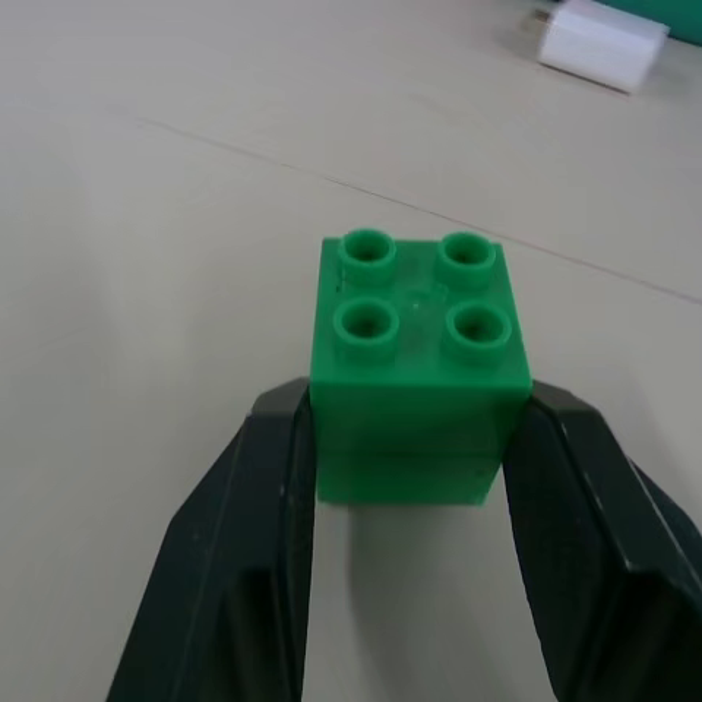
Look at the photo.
- How wide does the green cube measure in mm?
- 31 millimeters
- Tell me the distance from the viewpoint to the green cube. Give it in mm.
- 81 millimeters
- Along its longest axis, how long is the green cube in mm?
- 44 millimeters
